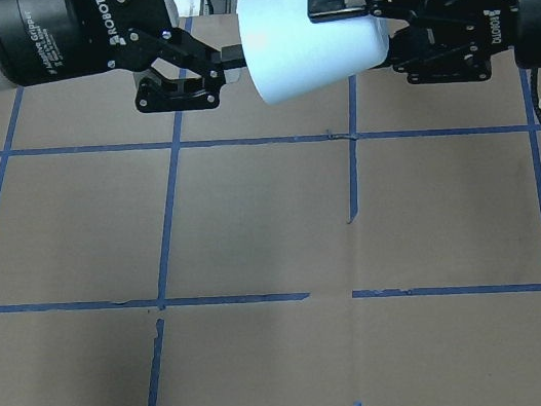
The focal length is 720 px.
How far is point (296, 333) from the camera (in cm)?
86.6
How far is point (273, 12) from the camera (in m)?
0.450
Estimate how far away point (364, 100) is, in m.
1.002
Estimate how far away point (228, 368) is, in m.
0.858
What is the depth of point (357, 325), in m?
0.867
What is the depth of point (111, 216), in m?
0.954
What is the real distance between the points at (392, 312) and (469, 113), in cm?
31.9
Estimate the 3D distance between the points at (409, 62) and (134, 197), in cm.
57.7
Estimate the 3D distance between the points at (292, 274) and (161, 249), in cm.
17.8
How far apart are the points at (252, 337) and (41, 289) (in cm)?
28.3
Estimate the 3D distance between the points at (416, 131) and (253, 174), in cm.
23.1
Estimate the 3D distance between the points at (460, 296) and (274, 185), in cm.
28.9
